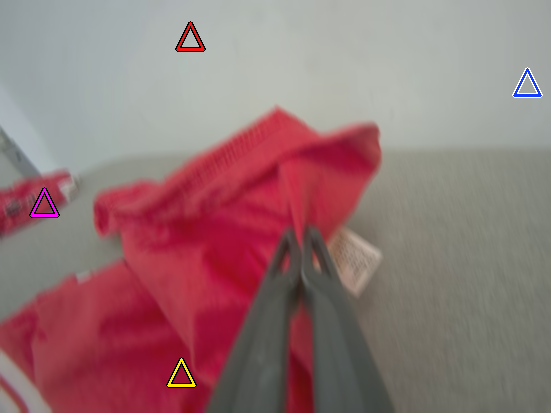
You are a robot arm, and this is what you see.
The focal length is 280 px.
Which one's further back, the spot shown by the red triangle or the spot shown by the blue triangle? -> spot shown by the red triangle
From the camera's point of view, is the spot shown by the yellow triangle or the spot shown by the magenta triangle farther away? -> spot shown by the magenta triangle
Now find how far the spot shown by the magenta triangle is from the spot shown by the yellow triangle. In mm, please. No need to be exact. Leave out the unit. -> 403
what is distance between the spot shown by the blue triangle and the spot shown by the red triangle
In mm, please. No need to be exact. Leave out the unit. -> 573
